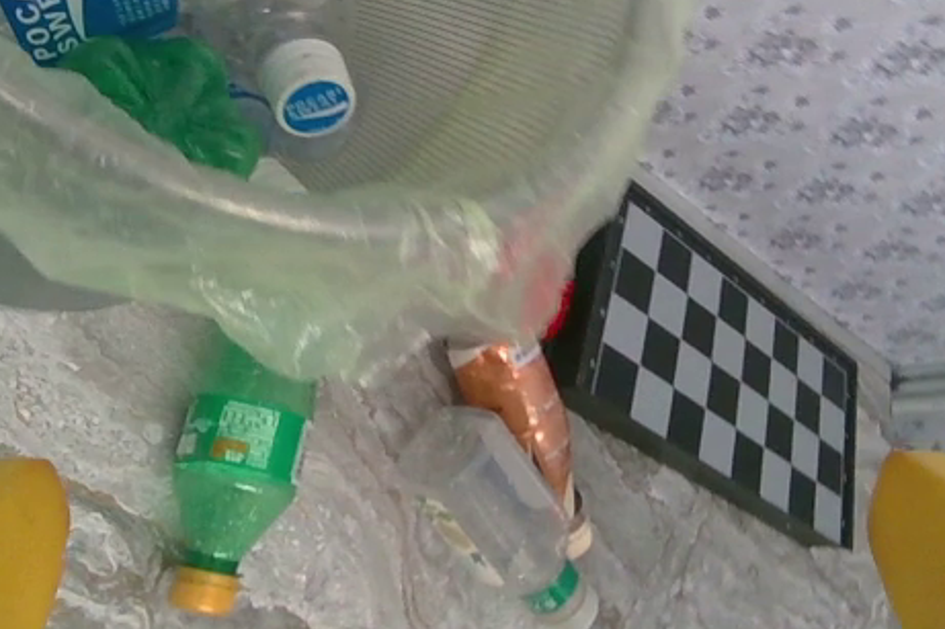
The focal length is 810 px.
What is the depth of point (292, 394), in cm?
39.9
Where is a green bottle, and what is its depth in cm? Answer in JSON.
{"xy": [244, 429], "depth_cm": 37.7}
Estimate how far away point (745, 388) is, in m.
0.660
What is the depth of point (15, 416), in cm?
37.1
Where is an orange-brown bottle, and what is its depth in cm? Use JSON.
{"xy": [505, 378], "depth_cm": 48.4}
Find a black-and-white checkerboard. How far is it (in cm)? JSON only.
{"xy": [695, 363], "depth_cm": 62.8}
